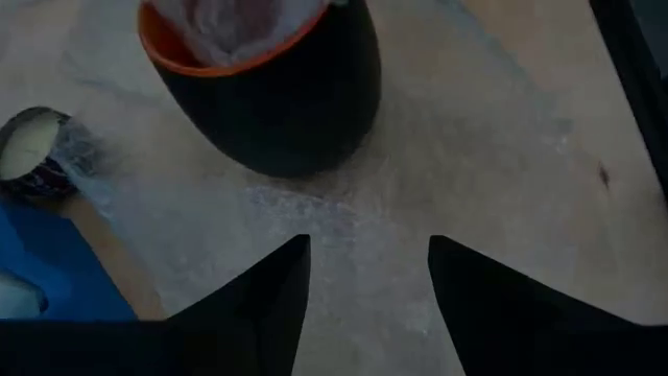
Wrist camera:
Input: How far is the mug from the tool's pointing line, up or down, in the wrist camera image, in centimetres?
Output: 5 up
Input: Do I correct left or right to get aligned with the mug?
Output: left
